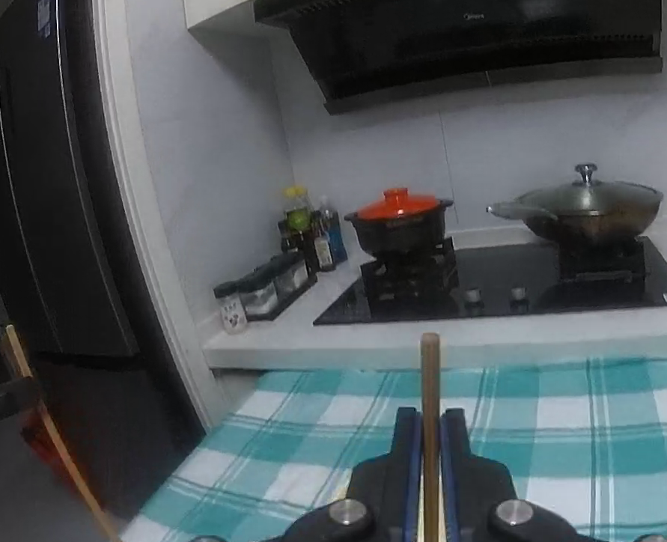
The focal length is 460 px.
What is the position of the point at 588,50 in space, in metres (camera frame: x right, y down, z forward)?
(0.567, -0.537, 0.872)

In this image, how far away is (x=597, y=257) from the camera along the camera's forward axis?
81.6 centimetres

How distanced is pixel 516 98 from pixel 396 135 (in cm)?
34.8

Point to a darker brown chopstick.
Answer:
[430,380]

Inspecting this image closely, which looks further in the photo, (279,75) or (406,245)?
(279,75)

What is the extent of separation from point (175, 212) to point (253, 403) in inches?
17.38

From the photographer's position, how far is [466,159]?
3.897ft

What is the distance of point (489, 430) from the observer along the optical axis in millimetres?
585

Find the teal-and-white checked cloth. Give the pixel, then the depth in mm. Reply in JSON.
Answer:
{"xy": [585, 455], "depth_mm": 474}

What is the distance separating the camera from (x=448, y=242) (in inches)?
43.03

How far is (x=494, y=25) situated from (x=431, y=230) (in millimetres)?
505

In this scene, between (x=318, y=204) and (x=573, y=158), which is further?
(x=318, y=204)

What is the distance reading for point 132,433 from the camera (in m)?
1.189

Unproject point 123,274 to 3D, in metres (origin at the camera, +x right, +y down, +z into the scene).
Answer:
(-0.460, 0.001, 0.926)

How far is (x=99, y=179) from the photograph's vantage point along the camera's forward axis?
866 mm

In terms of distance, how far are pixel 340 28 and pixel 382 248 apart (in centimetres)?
54.3

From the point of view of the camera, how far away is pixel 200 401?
0.981 meters

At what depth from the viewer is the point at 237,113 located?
1173 millimetres

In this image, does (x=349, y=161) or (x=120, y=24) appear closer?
(x=120, y=24)
